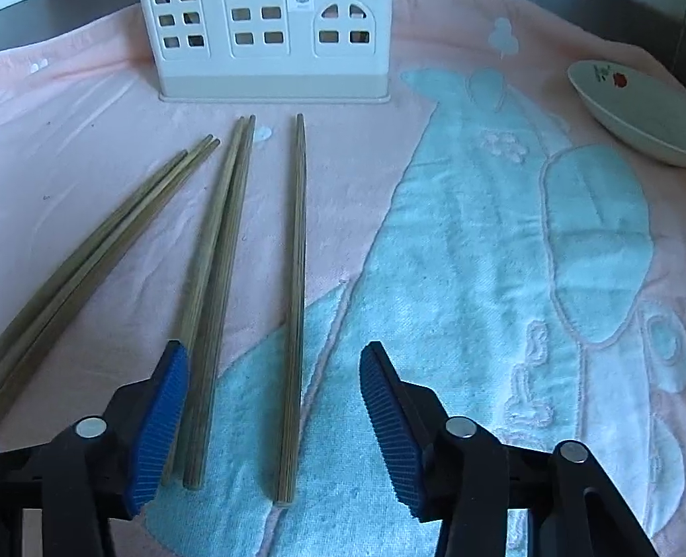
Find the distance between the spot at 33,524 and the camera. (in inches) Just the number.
3.7
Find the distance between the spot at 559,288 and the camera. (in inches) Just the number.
7.0
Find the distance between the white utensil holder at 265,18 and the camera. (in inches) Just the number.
9.4
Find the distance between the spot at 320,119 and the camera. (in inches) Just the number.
10.7
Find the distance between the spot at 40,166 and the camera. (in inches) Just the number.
9.2
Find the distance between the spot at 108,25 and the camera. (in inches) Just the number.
13.0
